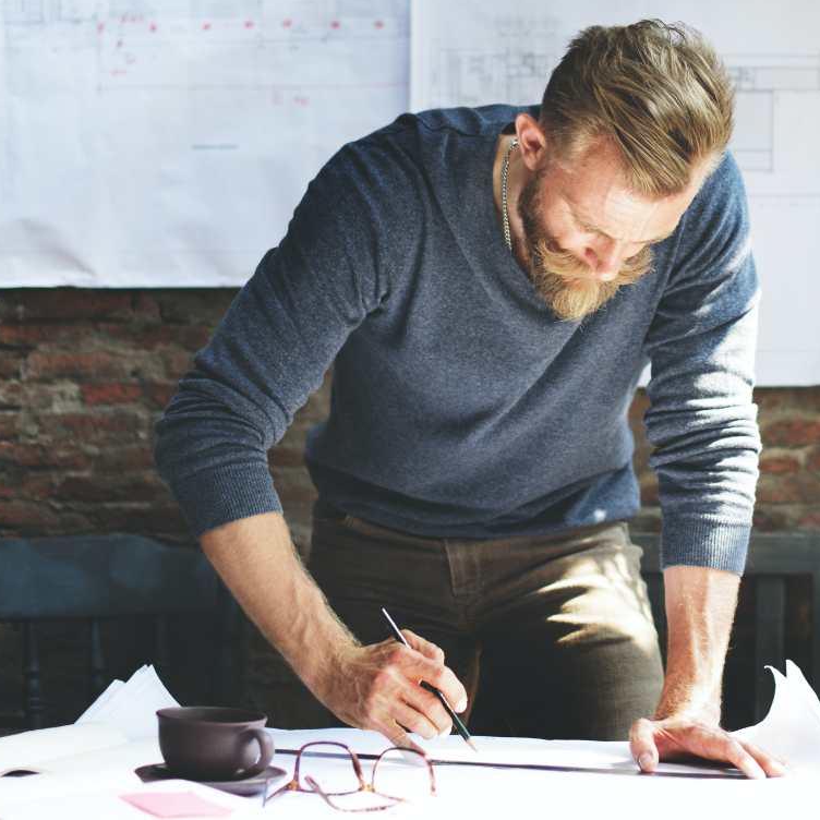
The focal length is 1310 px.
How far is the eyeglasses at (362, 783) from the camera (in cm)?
142.2
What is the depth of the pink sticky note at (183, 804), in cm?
132.5
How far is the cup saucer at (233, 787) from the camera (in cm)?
142.0
